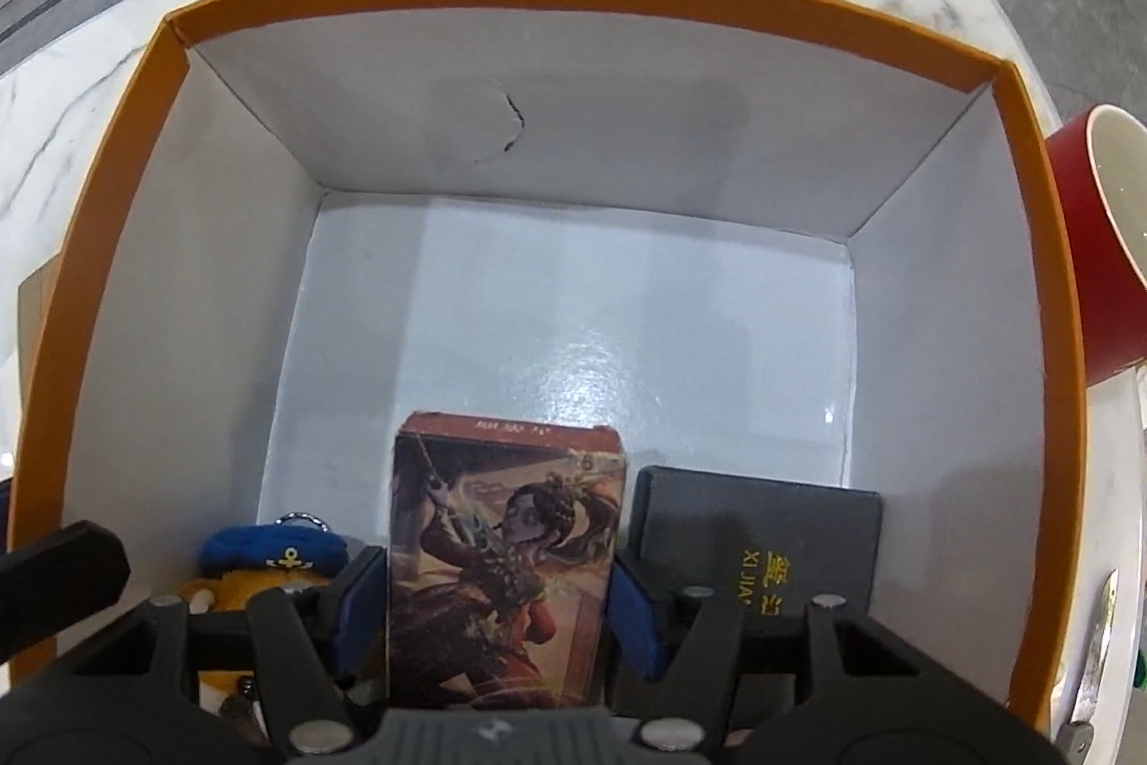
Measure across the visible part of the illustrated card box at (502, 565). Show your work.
Physical span ≈ 4.5 cm
Edges: (389, 558), (609, 572)
Apparent span = √((609 − 389)² + (572 − 558)²) = 220 px
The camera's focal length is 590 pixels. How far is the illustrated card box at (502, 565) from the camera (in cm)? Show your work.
Depth = focal length × physical span ÷ apparent span = 590 × 4.5 ÷ 220 = 12.1 cm
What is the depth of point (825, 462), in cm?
17.5
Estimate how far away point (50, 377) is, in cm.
10.3
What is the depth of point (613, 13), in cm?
10.5
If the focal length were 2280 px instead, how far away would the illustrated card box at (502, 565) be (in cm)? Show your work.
Depth = focal length × physical span ÷ apparent span = 2280 × 4.5 ÷ 220 = 46.6 cm
